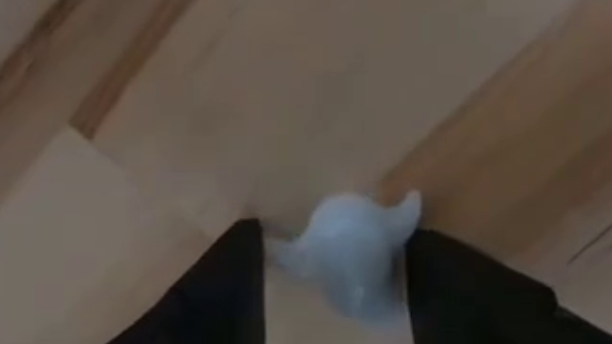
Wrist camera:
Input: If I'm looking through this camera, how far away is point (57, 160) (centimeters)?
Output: Estimated at 10.1 cm.
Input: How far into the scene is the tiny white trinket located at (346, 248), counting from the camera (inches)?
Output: Maybe 4.0 in.
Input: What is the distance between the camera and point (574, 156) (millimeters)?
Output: Roughly 95 mm.
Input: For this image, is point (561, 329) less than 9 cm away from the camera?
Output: yes
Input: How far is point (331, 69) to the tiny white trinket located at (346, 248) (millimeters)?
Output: Best guess: 30 mm.
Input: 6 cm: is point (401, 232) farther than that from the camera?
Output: yes
